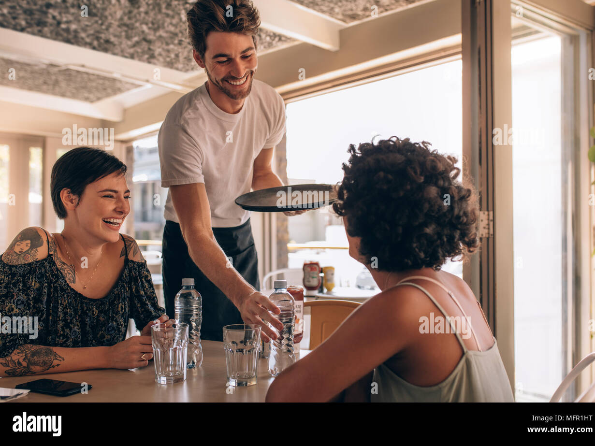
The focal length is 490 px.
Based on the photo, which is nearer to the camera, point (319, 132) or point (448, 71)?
point (448, 71)

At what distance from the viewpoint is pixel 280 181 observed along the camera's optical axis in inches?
77.2

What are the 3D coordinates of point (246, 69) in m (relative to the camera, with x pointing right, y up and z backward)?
(-0.18, 0.53, -1.71)

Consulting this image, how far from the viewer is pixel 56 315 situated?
145cm

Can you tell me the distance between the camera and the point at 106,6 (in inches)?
122

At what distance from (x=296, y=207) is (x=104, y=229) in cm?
70

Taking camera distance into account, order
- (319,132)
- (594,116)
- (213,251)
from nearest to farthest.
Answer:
(213,251) < (594,116) < (319,132)

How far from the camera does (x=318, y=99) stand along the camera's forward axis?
12.9 feet

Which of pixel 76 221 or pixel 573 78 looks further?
pixel 573 78

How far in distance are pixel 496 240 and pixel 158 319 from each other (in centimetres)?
135

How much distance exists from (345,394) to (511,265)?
51.9 inches

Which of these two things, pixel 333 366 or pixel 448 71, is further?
pixel 448 71

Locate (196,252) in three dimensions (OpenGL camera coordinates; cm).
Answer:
(-31, -9, -152)

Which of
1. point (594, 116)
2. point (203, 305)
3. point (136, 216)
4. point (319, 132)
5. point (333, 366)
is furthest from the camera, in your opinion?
point (136, 216)

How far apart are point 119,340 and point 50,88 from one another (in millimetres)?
4340

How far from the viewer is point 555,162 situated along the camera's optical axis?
2.38 m

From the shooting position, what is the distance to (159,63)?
4188mm

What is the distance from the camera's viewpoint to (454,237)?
1043 mm

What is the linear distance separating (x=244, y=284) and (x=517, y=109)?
150 centimetres

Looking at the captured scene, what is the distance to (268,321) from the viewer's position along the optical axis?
118cm

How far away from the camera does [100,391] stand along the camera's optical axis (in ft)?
3.49

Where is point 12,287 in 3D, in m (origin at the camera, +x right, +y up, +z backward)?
(-0.78, -0.18, -1.35)

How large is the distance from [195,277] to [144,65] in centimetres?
304
